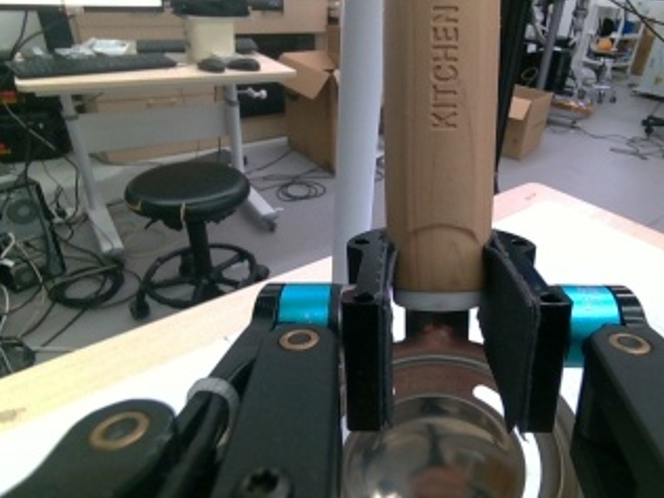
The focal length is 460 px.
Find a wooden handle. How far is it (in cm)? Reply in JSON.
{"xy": [438, 129], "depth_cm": 9.3}
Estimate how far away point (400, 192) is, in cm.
9.8
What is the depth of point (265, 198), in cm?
211.0
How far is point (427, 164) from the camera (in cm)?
9.5
